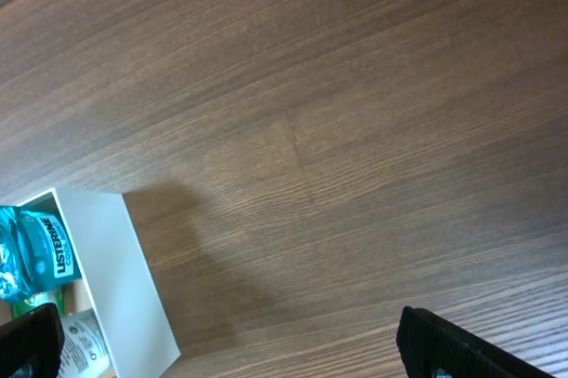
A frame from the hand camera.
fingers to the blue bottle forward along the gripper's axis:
14.4 centimetres
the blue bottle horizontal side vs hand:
left
